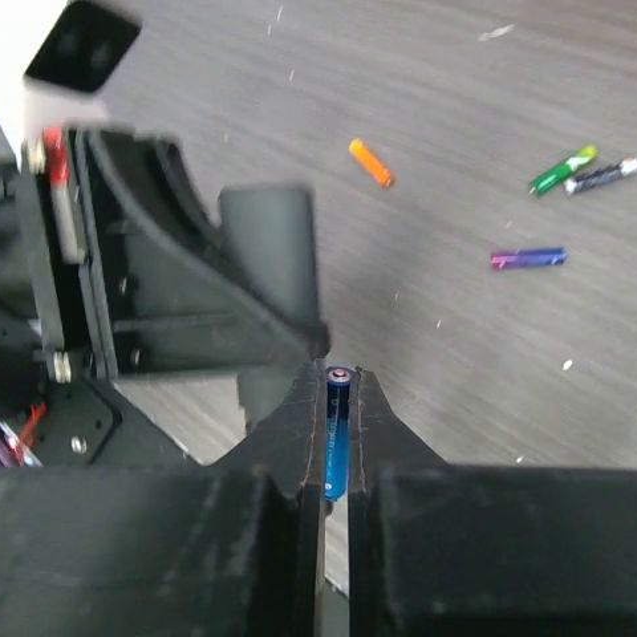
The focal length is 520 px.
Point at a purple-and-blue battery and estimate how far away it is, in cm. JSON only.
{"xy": [543, 258], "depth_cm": 31.3}
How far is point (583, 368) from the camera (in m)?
0.300
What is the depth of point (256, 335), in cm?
20.8
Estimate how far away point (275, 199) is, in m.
0.202
